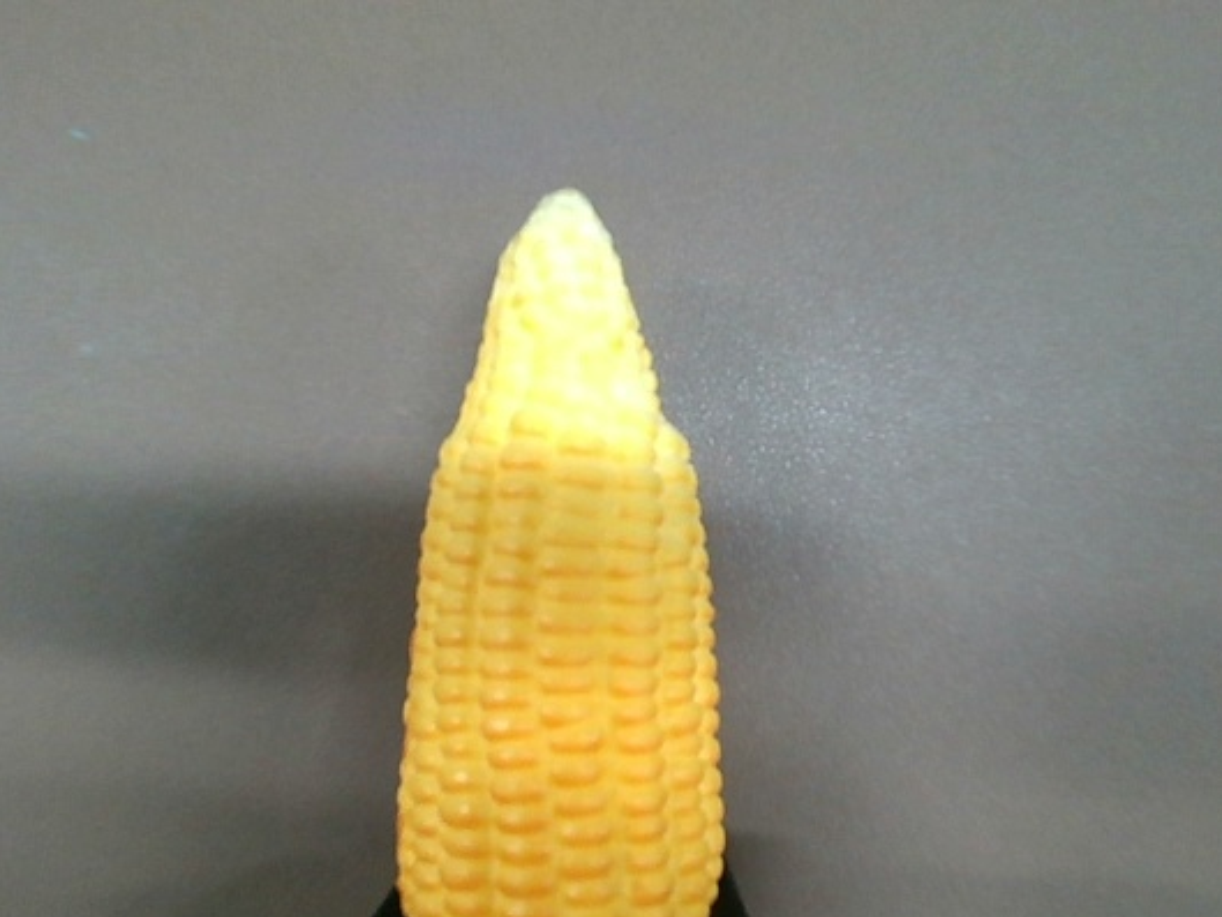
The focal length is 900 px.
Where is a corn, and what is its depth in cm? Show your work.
Location: (562, 786)
Opposite edges: (412, 650), (712, 650)
Size in the image = 712 − 412 = 300 px
Actual size ≈ 4.3 cm
Depth = focal length × actual size / size in the image = 900 × 4.3 / 300 = 12.9 cm
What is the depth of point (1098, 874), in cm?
16.0
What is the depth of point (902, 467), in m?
0.15
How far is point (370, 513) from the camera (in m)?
0.15
